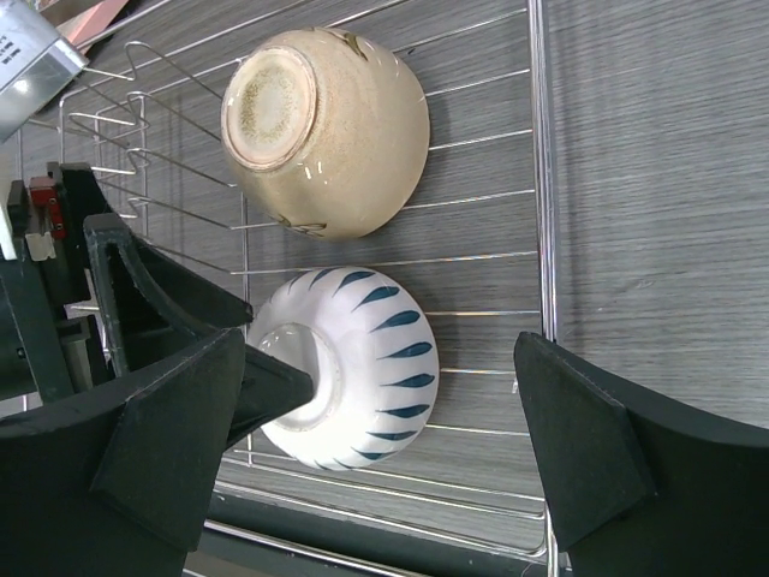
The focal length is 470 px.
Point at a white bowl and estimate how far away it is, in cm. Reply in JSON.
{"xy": [345, 325], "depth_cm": 22.3}
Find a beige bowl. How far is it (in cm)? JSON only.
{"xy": [327, 123], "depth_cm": 21.1}
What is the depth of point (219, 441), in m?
0.128
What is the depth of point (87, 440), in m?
0.071
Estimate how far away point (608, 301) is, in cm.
23.4
